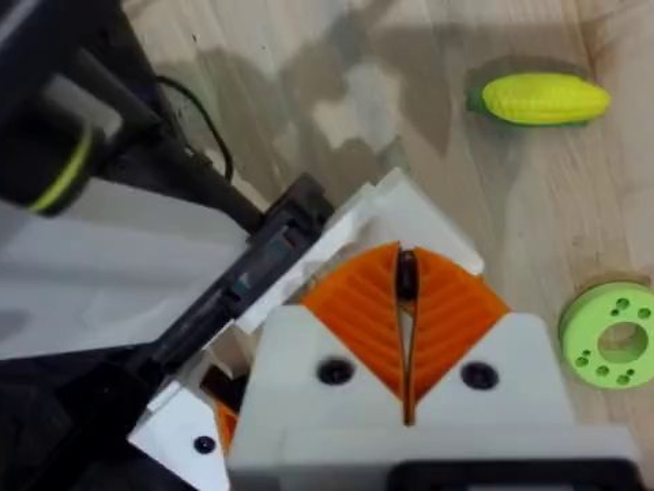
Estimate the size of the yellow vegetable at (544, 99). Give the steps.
Real span ≈ 9.1 cm
Edges: (468, 99), (609, 99)
Span in the image = 609 − 468 = 141 px
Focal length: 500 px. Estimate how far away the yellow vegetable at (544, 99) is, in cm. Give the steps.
Depth = focal length × real span / span in the image = 500 × 9.1 / 141 = 32.3 cm
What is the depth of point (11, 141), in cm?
7.8
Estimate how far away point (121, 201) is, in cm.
13.3
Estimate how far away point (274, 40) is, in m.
0.330
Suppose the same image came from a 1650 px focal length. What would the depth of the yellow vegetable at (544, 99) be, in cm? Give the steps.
Depth = focal length × real span / span in the image = 1650 × 9.1 / 141 = 106.5 cm
